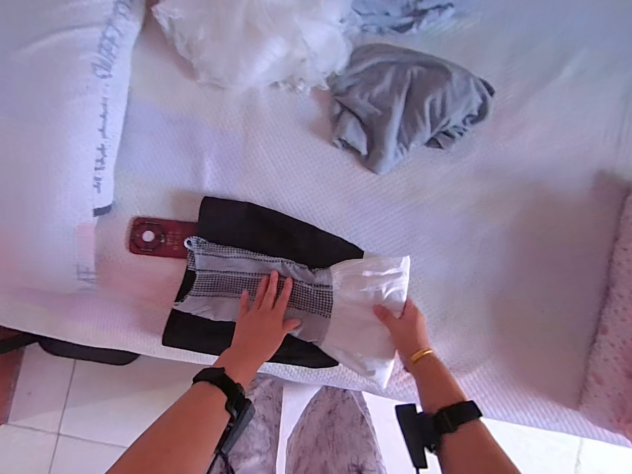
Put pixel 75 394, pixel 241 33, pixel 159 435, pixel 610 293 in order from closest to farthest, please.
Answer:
1. pixel 159 435
2. pixel 241 33
3. pixel 610 293
4. pixel 75 394

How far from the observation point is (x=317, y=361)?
0.535 m

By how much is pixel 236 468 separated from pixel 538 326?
74.3 centimetres

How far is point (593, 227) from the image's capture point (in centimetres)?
64.5

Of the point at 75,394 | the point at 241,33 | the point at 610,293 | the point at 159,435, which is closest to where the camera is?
the point at 159,435

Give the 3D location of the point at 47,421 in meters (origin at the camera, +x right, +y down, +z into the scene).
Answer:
(-1.144, 0.787, 1.156)

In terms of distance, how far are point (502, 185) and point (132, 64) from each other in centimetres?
87.5

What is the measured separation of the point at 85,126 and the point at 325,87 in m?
0.479

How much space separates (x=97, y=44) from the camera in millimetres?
511

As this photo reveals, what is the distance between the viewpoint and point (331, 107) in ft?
1.991

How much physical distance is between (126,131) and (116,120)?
0.088 feet

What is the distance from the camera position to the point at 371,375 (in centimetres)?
49.6

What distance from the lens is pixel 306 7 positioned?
546 mm

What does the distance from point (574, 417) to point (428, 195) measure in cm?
61.1

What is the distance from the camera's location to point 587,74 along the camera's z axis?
0.653 meters

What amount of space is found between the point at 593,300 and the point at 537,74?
541 millimetres

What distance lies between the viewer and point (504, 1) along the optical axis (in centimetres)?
63.0

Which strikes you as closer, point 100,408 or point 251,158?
point 251,158

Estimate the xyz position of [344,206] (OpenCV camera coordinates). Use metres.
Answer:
(0.065, -0.070, 0.626)

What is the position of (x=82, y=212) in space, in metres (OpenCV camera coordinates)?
(-0.464, -0.048, 0.538)

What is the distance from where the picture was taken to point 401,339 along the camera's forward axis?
1.500 ft

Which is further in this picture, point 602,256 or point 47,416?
point 47,416

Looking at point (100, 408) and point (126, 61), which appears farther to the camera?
point (100, 408)
